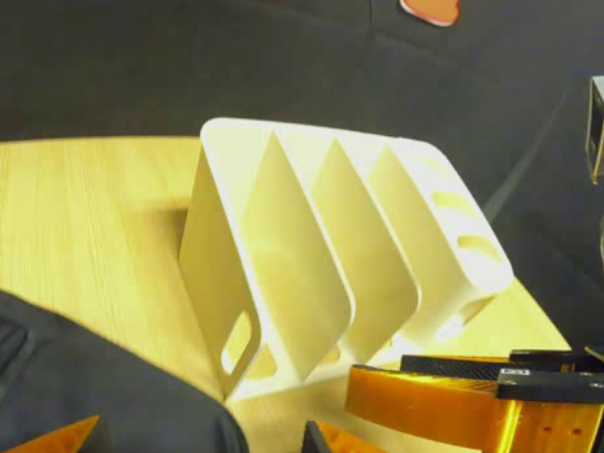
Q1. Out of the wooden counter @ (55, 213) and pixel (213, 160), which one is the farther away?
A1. The wooden counter @ (55, 213) is further.

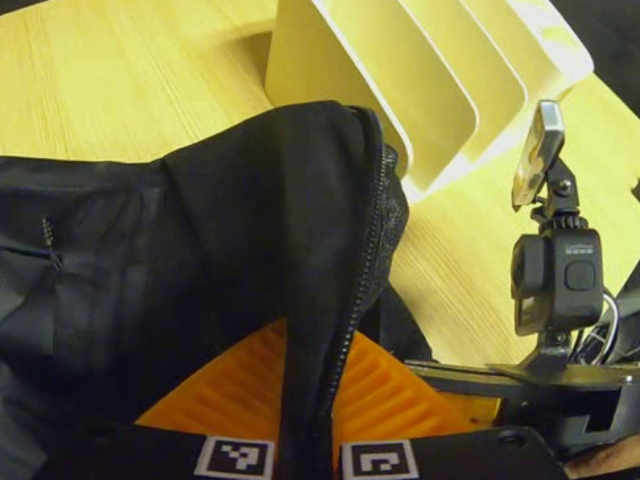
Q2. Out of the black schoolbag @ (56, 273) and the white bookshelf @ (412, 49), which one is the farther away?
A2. The white bookshelf is further.

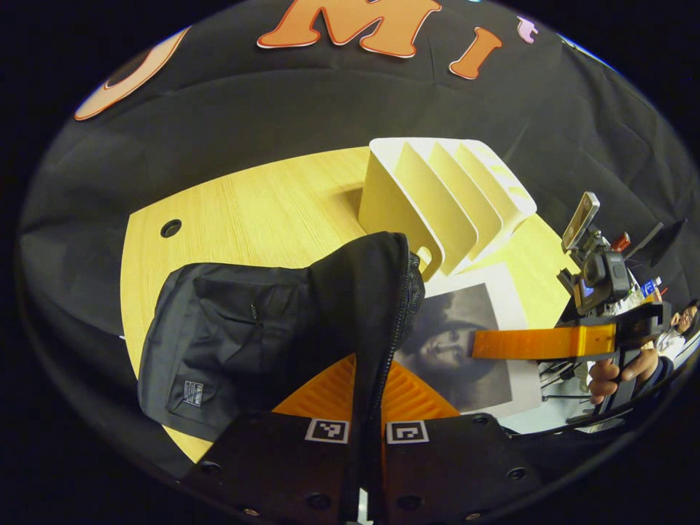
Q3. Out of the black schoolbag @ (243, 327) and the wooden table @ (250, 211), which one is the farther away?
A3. The wooden table is further.

